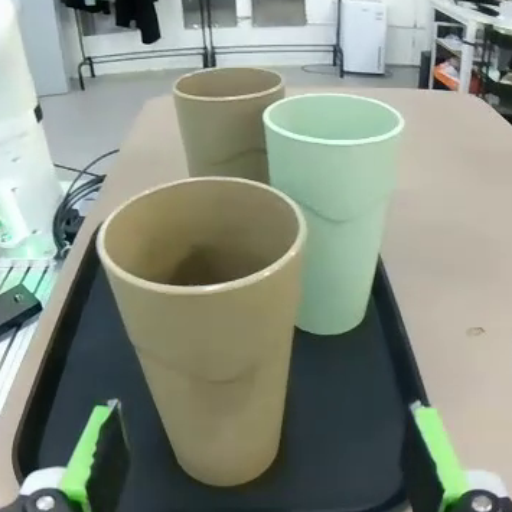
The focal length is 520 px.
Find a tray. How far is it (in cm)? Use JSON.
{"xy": [336, 475], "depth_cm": 28.8}
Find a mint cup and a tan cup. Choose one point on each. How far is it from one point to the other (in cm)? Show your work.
Mint cup: pixel (332, 143), depth ≈ 27.4 cm
Tan cup: pixel (201, 254), depth ≈ 26.9 cm
Offset across the image ≈ 9.4 cm
Depth offset = 27.4 - 26.9 = 0.5 cm
Straight-line distance = √(offset across the image² + depth offset²) = √(9.4² + 0.5²) = 9.4 cm
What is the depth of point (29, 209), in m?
0.732
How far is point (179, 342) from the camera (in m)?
0.200
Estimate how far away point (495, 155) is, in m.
0.628
